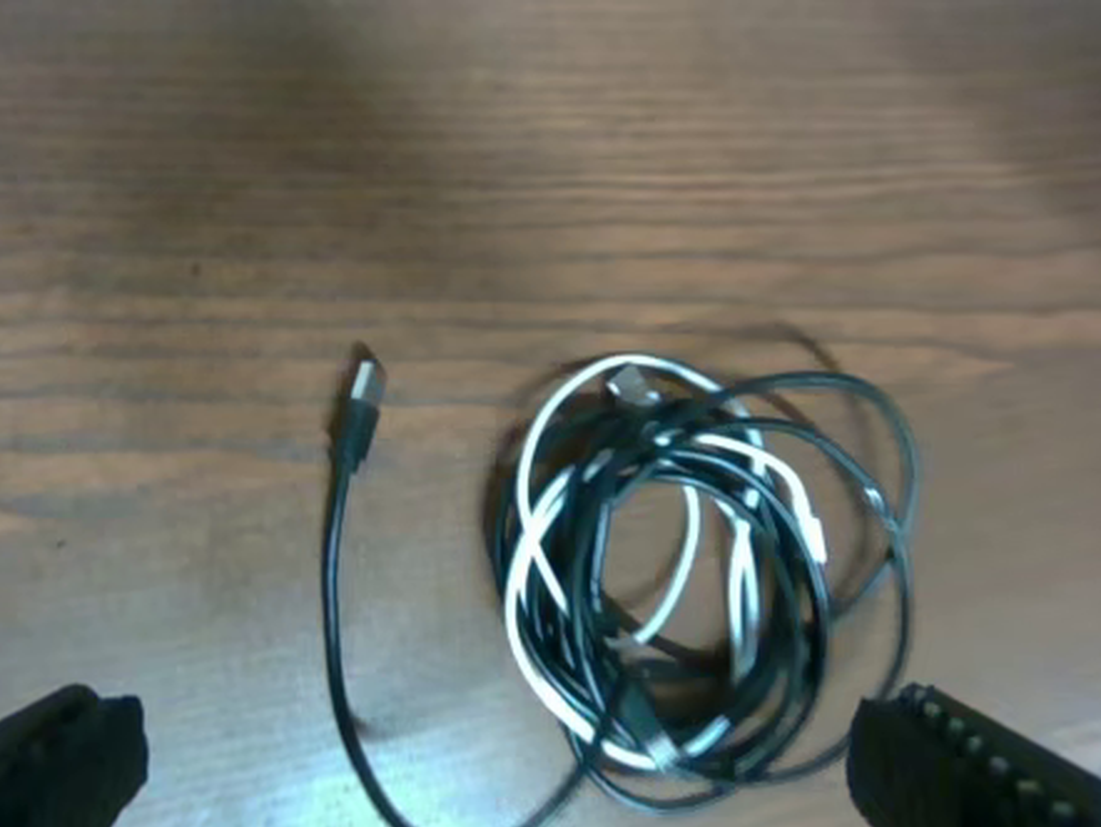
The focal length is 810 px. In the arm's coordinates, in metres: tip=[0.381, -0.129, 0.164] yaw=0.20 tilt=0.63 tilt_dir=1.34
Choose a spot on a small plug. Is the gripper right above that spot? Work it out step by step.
Small plug: pixel (362, 399)
Spot straight below the gripper: (339, 606)
Offset right in the picture ~ 0.004 m
Offset up in the picture ~ 0.065 m
Picture right, in the arm's axes = (cos(yaw), sin(yaw)) = (cos(0.20), sin(0.20)) = (0.980, 0.199)
Picture up, in the arm's axes = (-sin(yaw), cos(yaw)) = (-0.199, 0.980)
Move = offset right * picture right + offset up * picture up = 0.004 * (0.980, 0.199) + 0.065 * (-0.199, 0.980) = (-0.009, 0.064) m
Goal = tip + move = (0.381, -0.129) + (-0.009, 0.064) = (0.372, -0.065) m
Length of the move = sqrt((-0.009)**2 + 0.064**2) = 0.065 m
Lined up (within 0.02 m)? 0.065 >= 0.02, so no
